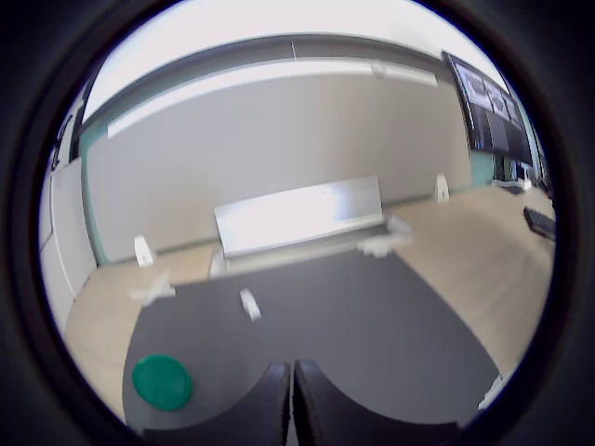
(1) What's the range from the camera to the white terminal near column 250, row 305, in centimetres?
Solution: 28.4 centimeters
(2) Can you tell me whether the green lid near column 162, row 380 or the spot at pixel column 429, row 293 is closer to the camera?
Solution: the green lid near column 162, row 380
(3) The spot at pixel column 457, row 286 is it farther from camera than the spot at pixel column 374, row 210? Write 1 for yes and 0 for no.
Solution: 0
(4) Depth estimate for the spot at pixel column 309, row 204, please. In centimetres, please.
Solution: 47.7 centimeters
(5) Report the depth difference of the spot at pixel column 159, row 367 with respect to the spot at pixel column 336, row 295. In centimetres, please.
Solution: -10.8 centimeters
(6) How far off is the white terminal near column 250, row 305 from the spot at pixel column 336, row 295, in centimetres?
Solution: 10.0 centimeters
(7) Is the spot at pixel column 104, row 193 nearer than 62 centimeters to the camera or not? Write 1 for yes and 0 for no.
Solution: 1
